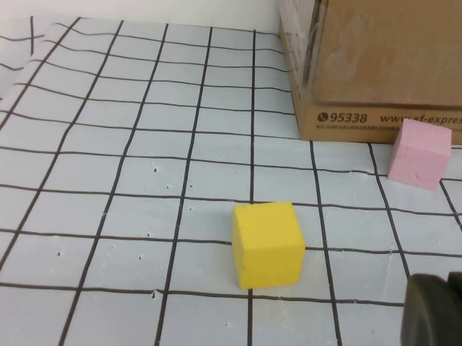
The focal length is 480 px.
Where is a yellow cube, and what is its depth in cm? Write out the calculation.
Location: (268, 243)
Opposite edges: (264, 203), (272, 286)
Span in the image = sqrt((272 - 264)**2 + (286 - 203)**2) = 83 px
Physical span ~ 4.9 cm
Depth = focal length * physical span / span in the image = 480 * 4.9 / 83 = 28.3 cm
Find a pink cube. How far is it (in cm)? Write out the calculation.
Location: (421, 154)
Opposite edges: (413, 185), (429, 124)
Span in the image = sqrt((429 - 413)**2 + (185 - 124)**2) = 63 px
Physical span ~ 4.8 cm
Depth = focal length * physical span / span in the image = 480 * 4.8 / 63 = 36.6 cm
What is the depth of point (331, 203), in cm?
34.4
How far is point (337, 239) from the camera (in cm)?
31.8
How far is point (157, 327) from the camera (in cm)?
26.0
